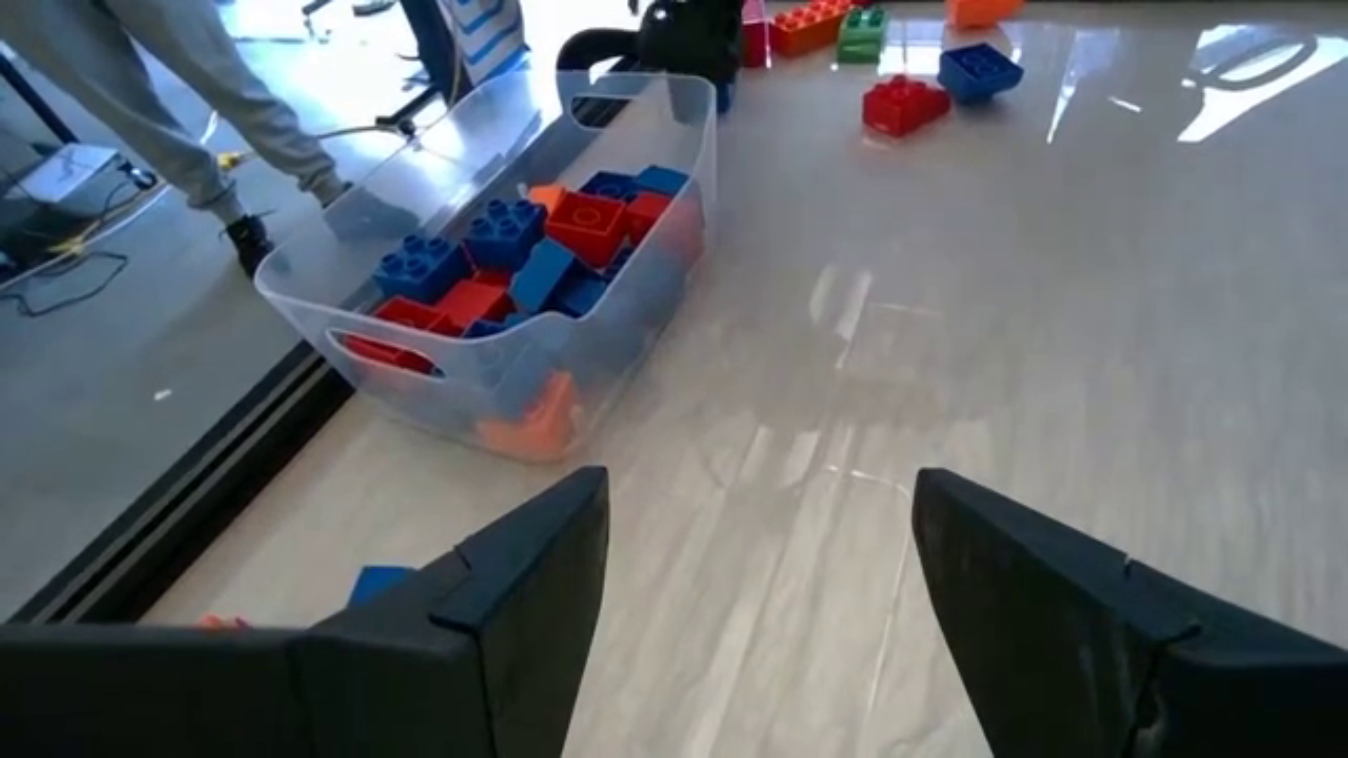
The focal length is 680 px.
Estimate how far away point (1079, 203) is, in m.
0.355
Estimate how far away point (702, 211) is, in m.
0.350
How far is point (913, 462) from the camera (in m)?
0.264
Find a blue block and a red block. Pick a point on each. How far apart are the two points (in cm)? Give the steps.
Blue block: at (980, 72), depth ≈ 42.8 cm
Red block: at (906, 104), depth ≈ 42.0 cm
Offset in the image plane ≈ 5.5 cm
Depth offset = 42.8 - 42.0 = 0.8 cm
Straight-line distance = sqrt(offset in the image plane^2 + depth offset^2) = sqrt(5.5^2 + 0.8^2) = 5.6 cm
